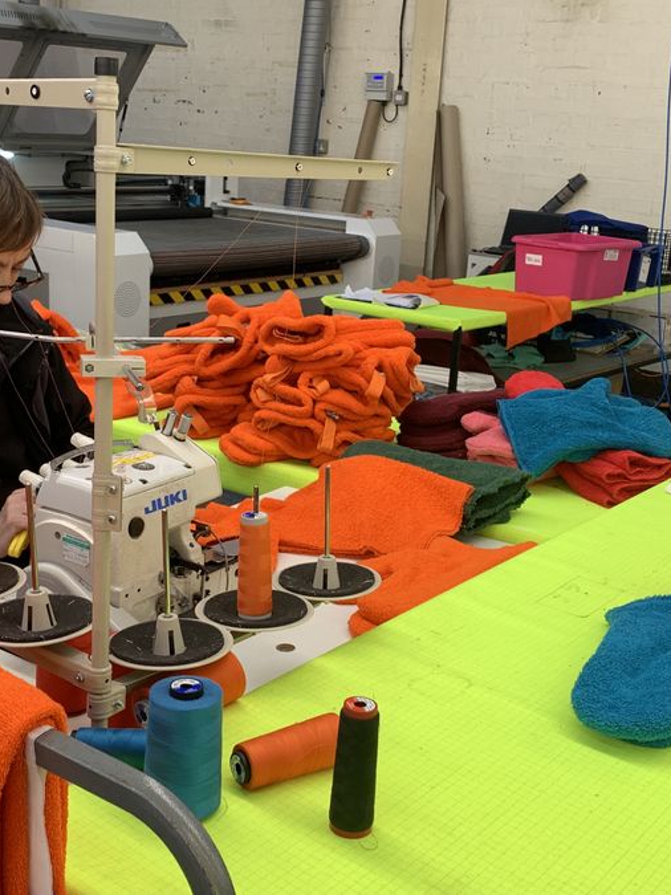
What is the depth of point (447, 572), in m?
1.62
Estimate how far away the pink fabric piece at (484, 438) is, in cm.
220.3
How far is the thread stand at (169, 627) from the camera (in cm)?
108.2
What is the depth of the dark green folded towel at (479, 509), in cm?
193.2
